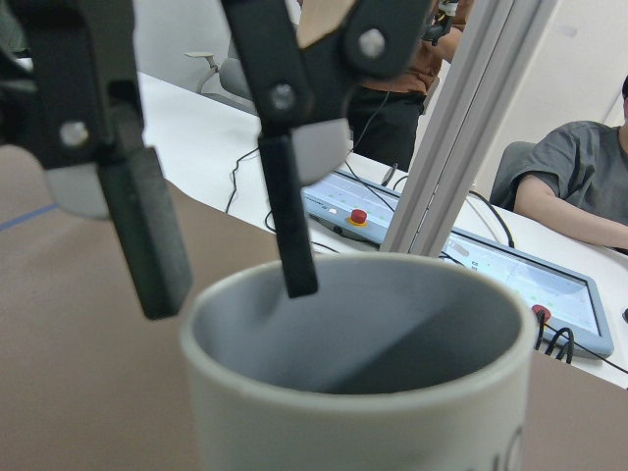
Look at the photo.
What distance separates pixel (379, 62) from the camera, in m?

I'd estimate 0.103 meters.

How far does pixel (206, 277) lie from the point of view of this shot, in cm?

I'd estimate 49.3 centimeters.

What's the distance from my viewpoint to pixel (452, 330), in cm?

Depth: 13.5 centimeters.

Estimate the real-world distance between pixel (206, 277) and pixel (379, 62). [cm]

Looks like 42.1 centimeters.

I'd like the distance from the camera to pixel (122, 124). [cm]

I'd say 9.8 centimeters.

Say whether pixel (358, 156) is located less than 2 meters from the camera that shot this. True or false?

True.

